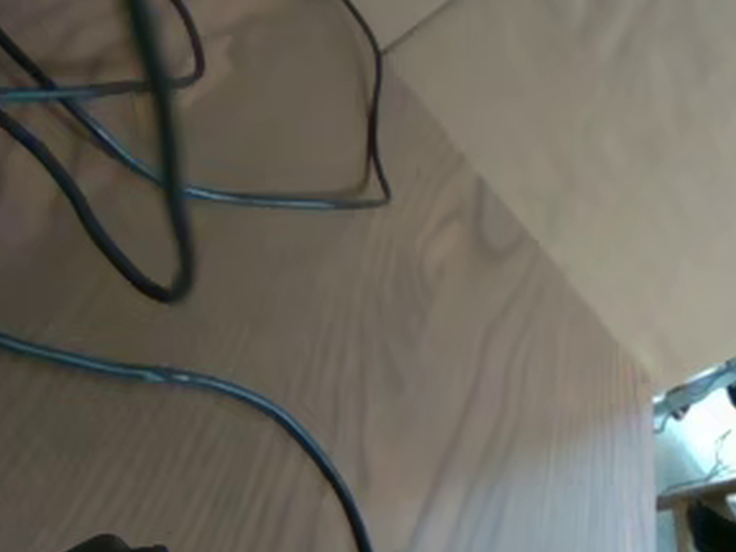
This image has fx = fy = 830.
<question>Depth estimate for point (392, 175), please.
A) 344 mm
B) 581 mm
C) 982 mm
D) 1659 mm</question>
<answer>B</answer>
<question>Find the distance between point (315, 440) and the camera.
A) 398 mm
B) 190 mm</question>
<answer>A</answer>
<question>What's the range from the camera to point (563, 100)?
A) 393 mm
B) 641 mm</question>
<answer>B</answer>
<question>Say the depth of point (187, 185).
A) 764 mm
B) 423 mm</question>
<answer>B</answer>
